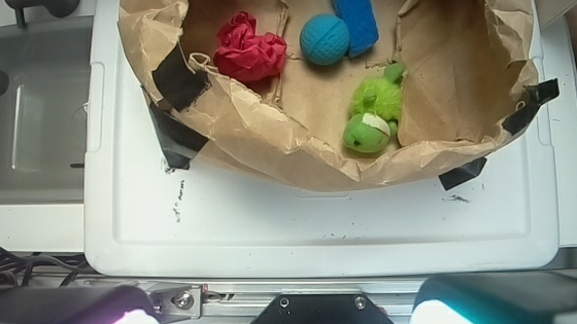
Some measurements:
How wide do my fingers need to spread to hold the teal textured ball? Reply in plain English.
My estimate is 39 mm.
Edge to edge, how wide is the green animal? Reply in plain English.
Something like 38 mm.
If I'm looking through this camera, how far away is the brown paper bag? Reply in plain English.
The brown paper bag sits about 281 mm away.
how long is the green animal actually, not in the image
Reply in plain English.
Probably 59 mm.
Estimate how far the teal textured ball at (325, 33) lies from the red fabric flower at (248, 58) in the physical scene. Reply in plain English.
They're about 64 mm apart.
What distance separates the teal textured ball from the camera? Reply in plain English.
It's 256 mm away.
